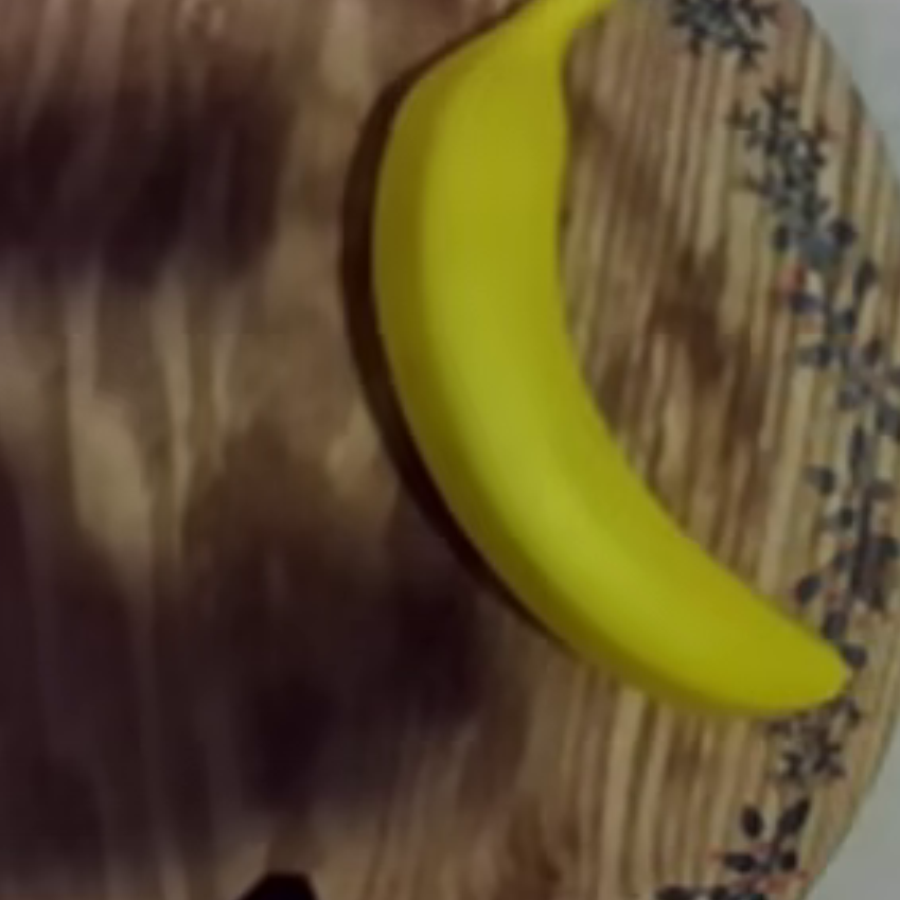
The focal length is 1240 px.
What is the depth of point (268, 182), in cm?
22.5
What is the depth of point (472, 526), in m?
0.223
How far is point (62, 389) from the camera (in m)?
0.220
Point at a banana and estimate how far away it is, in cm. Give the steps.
Pixel: (602, 564)
Endpoints: (456, 49), (681, 705)
Size in the image = sqrt((681 - 456)^2 + (705 - 49)^2) = 694 px
Actual size: about 13.2 cm
Distance = focal length * actual size / size in the image = 1240 * 13.2 / 694 = 23.6 cm
